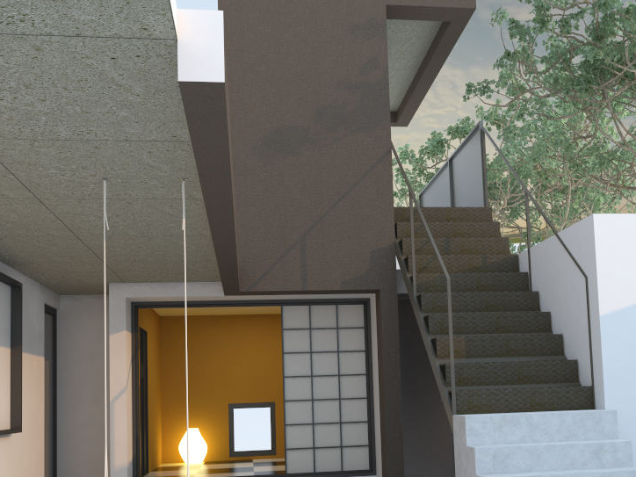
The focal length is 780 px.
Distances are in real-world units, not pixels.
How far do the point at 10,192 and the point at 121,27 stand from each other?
7.41 feet

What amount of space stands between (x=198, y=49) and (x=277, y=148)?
5.30 m

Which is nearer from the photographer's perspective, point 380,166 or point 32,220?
point 32,220

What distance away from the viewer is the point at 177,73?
120 inches

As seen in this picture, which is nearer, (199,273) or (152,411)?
(199,273)

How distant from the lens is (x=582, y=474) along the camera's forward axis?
4.99 m

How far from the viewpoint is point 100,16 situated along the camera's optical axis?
2.61 metres

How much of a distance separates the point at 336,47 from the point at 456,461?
4624 millimetres

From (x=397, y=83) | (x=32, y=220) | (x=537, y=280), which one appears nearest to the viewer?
(x=32, y=220)

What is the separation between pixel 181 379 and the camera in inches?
429

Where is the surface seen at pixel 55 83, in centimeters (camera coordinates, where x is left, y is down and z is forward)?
(100, -58, 312)

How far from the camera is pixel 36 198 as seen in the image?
475 centimetres

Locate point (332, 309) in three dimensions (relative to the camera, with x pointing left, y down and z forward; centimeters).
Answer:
(-16, 79, 857)

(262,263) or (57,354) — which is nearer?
(262,263)

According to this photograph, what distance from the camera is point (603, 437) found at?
17.9ft

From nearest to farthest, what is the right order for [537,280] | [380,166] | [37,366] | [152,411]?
1. [537,280]
2. [37,366]
3. [380,166]
4. [152,411]

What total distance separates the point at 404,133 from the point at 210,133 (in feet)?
59.5

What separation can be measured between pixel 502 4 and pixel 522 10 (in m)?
0.55

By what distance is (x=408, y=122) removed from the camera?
12.0 metres

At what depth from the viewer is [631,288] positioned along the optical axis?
5.87 metres

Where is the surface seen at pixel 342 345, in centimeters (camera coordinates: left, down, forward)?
(-26, 118, 849)

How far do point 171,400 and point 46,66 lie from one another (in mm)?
8429

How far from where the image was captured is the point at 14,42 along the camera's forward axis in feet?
9.13
